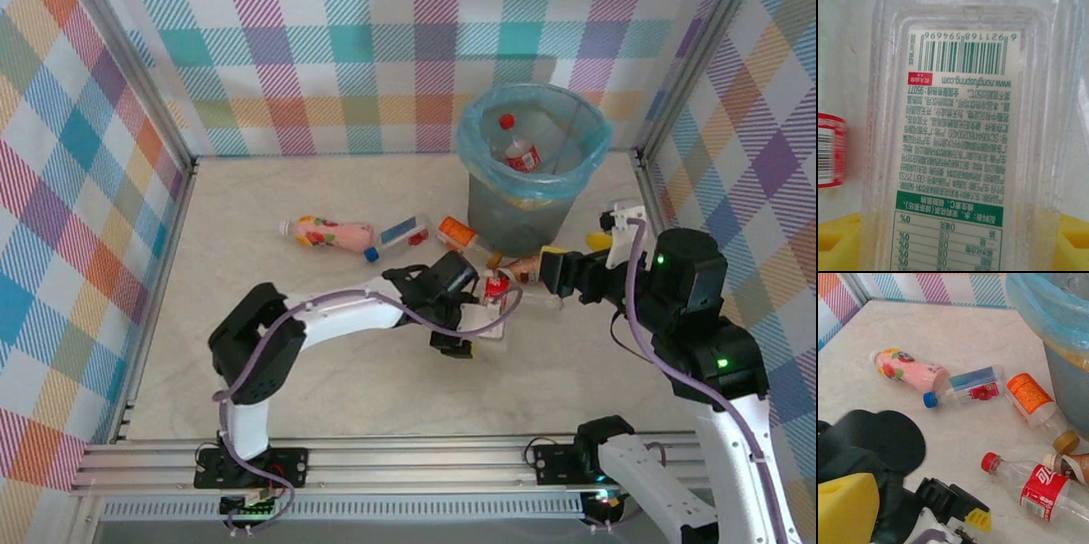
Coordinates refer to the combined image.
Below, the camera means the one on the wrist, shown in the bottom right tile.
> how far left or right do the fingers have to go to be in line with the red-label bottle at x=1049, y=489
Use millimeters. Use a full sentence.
In the left-right direction, the red-label bottle at x=1049, y=489 is displaced from the claw by 71 mm right.
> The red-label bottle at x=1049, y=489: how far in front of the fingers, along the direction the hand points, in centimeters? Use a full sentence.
In the gripper's forward direction, the gap from the tips to the red-label bottle at x=1049, y=489 measures 21.1 cm.
